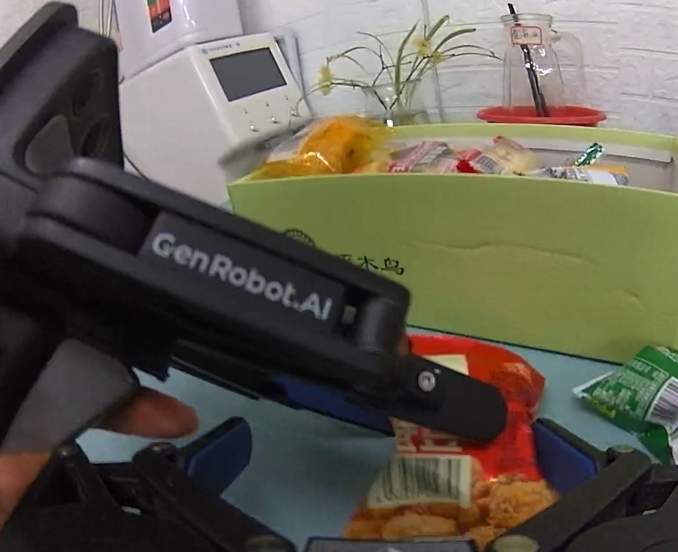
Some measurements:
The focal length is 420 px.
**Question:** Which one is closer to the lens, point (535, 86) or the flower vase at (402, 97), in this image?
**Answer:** point (535, 86)

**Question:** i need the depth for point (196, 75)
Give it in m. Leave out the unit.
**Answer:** 0.679

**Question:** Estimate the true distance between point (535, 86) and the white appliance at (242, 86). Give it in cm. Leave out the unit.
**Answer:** 50.9

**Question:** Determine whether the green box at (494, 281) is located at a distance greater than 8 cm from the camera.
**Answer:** yep

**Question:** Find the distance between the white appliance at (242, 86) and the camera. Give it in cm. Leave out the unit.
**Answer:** 73.3

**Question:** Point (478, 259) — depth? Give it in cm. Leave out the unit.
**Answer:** 18.2

